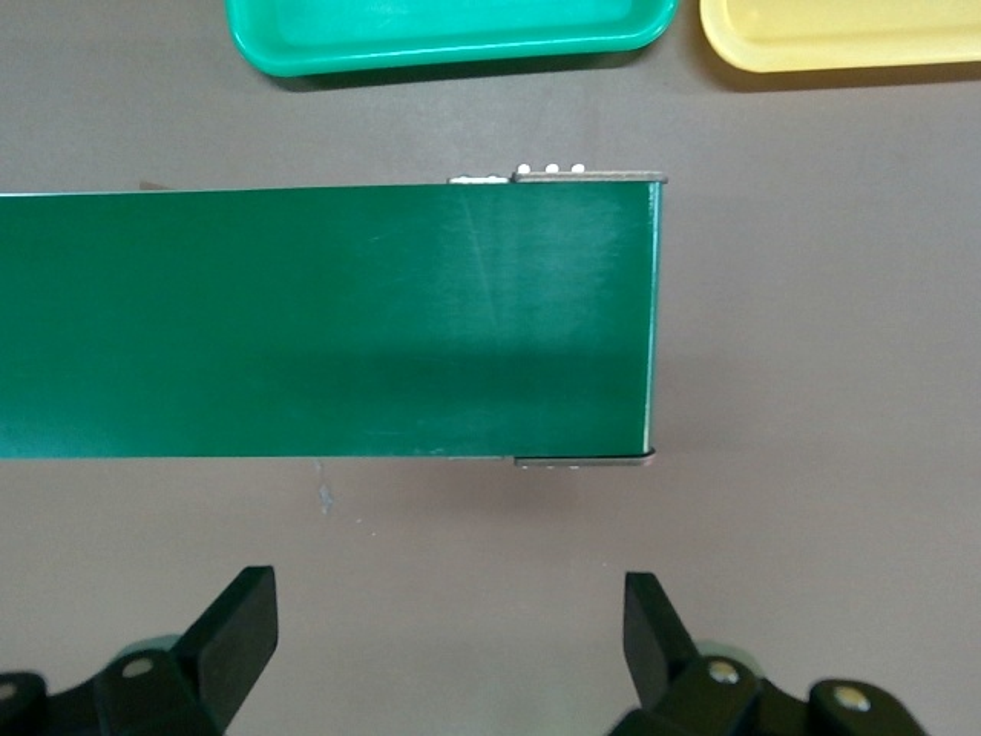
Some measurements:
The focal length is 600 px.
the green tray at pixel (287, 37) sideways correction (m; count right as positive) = -0.111
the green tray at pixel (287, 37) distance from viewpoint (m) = 0.352
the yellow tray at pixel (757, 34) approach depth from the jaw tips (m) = 0.208
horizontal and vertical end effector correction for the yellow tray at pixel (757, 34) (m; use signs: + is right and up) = 0.167, 0.235
